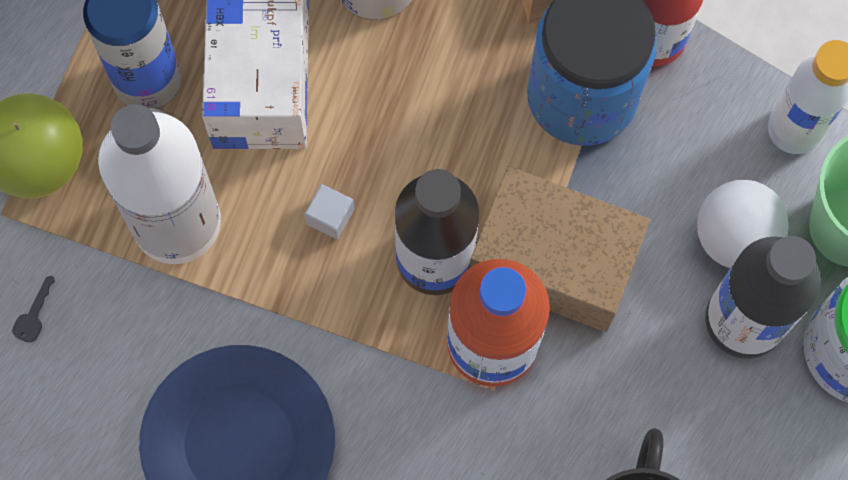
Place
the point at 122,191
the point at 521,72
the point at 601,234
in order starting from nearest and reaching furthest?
the point at 122,191
the point at 601,234
the point at 521,72

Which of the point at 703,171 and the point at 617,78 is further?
the point at 703,171

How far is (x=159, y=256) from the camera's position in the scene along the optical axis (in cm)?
126.2

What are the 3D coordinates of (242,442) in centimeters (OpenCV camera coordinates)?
(-13.2, 14.8, 123.7)

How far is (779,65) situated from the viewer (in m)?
2.23

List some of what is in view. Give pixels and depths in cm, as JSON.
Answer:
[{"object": "bottle", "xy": [763, 296], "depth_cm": 114.0}, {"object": "box", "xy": [564, 244], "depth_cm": 122.4}]

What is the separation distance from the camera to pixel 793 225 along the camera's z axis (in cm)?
129.2

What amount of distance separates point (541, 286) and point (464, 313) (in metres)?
0.06

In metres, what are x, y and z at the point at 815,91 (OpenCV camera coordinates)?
(0.278, -0.106, 1.207)

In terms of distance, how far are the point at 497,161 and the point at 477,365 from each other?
0.602 ft

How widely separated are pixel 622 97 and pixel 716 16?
1.08 meters

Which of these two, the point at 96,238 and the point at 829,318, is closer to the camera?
the point at 829,318

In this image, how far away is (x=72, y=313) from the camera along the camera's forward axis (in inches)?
49.94

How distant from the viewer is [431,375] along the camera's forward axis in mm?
1257

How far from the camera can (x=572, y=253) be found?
122.2cm

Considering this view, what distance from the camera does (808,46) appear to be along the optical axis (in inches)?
88.16

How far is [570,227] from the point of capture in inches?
48.34

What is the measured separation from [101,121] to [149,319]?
0.534 feet
